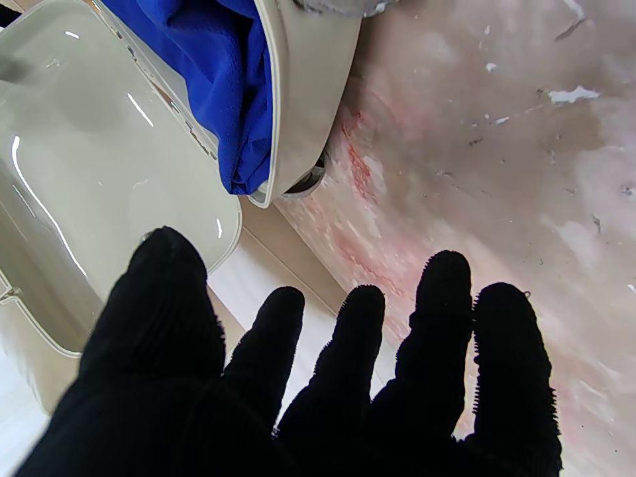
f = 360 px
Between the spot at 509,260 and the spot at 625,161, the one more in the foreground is the spot at 625,161.
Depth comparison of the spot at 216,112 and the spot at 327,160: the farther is the spot at 327,160.
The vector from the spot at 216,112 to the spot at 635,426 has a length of 11 inches.
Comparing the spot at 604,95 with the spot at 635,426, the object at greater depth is the spot at 635,426.
